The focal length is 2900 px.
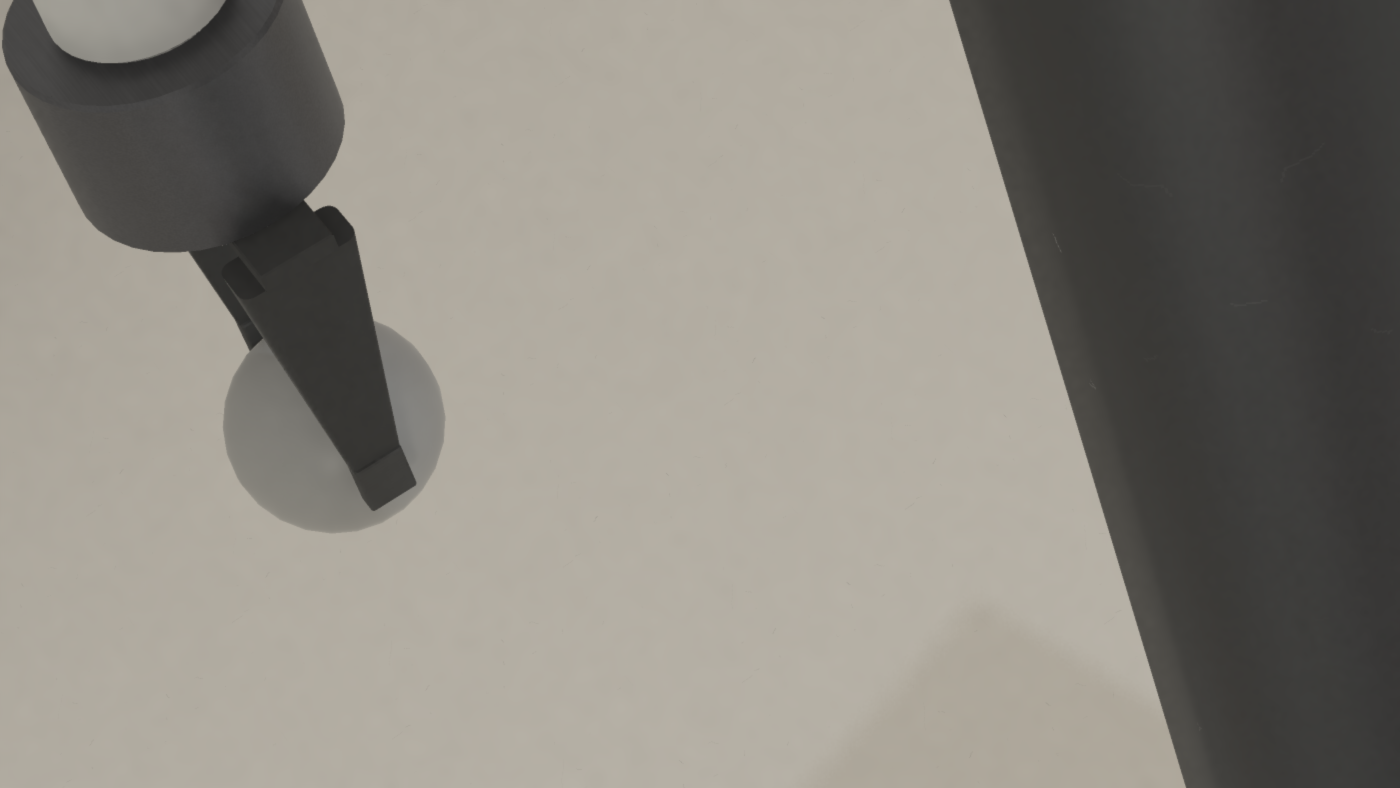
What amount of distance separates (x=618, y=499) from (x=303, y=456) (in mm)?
1203

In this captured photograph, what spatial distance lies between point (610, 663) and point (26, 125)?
812 mm

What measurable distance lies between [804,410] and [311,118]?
132.0 cm

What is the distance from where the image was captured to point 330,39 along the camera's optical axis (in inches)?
95.61

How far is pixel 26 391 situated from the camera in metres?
2.242

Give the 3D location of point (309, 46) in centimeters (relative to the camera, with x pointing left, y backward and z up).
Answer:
(10.2, -75.3, 9.0)

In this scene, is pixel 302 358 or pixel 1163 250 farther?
pixel 302 358

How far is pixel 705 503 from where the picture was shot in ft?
6.651

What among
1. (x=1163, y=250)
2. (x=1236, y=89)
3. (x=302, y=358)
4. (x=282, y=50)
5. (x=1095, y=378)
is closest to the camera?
(x=1236, y=89)

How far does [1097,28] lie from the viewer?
0.402m

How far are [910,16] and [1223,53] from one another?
1913 mm

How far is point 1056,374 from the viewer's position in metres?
2.033

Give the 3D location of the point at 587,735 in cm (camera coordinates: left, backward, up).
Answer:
(7.5, -192.4, -22.7)

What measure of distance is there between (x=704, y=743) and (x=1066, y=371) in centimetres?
143.4

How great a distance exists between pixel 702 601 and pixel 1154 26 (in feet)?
5.207

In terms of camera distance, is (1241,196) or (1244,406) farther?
(1244,406)

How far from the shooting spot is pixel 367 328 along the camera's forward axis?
0.792 metres

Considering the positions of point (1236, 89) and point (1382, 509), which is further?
point (1382, 509)

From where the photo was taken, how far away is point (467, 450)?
2106mm

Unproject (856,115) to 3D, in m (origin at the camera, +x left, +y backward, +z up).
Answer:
(-0.121, -2.238, 0.215)

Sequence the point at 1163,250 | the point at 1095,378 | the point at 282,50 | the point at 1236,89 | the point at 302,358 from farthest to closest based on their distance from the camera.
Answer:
the point at 302,358
the point at 282,50
the point at 1095,378
the point at 1163,250
the point at 1236,89

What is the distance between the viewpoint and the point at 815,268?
2.146 m

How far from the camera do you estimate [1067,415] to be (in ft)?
6.587
